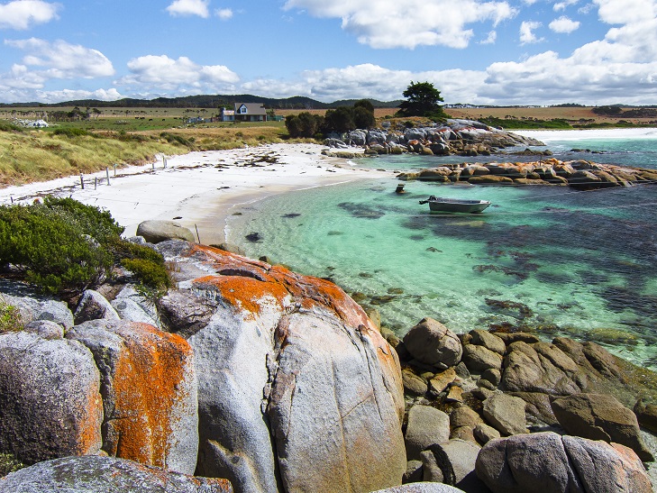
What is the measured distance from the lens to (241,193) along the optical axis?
32124mm

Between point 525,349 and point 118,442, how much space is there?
897 centimetres

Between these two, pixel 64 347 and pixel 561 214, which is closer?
pixel 64 347

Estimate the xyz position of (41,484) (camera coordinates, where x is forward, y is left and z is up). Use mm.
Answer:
(3916, 2370, -1977)

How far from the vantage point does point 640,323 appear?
12.6 metres

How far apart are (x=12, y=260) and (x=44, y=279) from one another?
3.43 ft

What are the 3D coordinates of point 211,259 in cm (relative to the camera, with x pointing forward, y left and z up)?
(1009, 254, -28)

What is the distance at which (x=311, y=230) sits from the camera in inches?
921

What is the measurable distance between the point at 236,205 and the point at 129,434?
939 inches

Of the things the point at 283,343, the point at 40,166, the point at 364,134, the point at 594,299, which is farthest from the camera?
the point at 364,134

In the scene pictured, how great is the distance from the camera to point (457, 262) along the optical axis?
18.1 m

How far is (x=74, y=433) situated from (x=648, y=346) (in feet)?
41.8

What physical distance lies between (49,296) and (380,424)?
554 centimetres

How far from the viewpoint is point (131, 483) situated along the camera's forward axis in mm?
4066

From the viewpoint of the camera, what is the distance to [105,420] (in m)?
5.19

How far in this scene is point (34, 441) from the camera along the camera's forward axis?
4721 mm

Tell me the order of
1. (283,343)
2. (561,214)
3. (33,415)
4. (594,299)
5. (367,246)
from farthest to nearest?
(561,214) > (367,246) > (594,299) > (283,343) > (33,415)

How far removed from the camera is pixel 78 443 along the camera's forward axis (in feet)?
15.9

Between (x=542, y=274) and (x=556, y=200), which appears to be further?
(x=556, y=200)

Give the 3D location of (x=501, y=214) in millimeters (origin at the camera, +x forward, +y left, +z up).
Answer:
(27555, -10786, 2015)

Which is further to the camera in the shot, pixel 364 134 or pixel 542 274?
pixel 364 134

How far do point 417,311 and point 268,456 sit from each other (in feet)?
27.8

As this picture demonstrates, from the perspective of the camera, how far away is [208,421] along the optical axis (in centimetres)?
594
